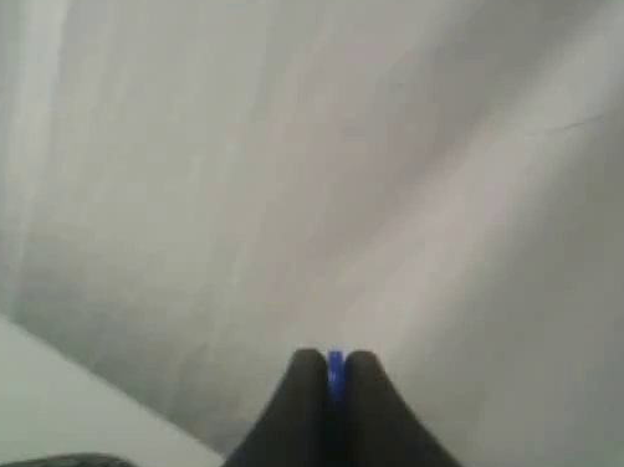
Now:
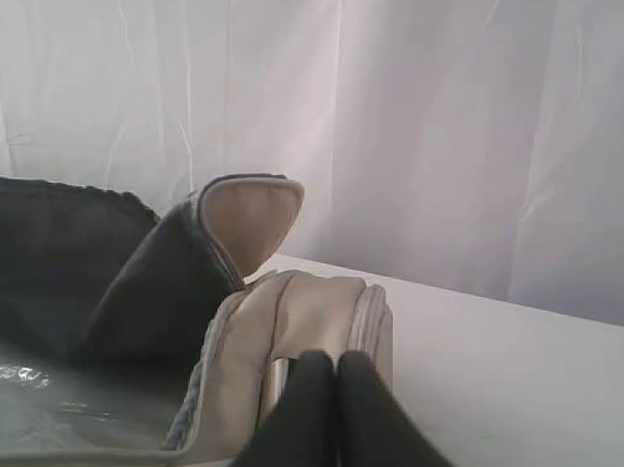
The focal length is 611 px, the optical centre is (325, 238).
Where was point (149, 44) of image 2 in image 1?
[196, 206]
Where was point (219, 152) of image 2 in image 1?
[242, 337]
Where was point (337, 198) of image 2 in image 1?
hidden
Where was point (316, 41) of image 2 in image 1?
[387, 266]
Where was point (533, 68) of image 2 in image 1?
out of view
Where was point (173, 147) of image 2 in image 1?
[192, 315]
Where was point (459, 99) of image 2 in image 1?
[537, 379]
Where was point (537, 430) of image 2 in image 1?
out of view
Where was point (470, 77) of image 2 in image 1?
[557, 361]
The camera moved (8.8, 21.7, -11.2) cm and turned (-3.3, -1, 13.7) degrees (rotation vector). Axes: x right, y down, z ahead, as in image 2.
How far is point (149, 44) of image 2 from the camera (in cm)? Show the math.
Same point in image 1: (196, 206)
Lens distortion: small
With the camera's turn undone = (196, 206) rotated by (3.3, 1, -13.7) degrees = (199, 201)
Shift in y = 201 - 44 = 157 px
Pixels from centre = 201 - 238 = -37 px
Depth = (focal length * move down - pixels from centre * move ahead) / shift = (611 * 21.7 - (-37) * (-11.2)) / 157 = (13258.7 - 414.4) / 157 = 12844.3 / 157 = 81.8 cm
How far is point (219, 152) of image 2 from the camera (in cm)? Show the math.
Same point in image 1: (242, 337)
Lens distortion: small
With the camera's turn undone = (242, 337) rotated by (3.3, 1, -13.7) degrees = (275, 317)
Shift in y = 317 - 152 = 165 px
Pixels from centre = 317 - 238 = 79 px
Depth = (focal length * move down - pixels from centre * move ahead) / shift = (611 * 21.7 - 79 * (-11.2)) / 165 = (13258.7 - (-884.8)) / 165 = 14143.5 / 165 = 85.7 cm
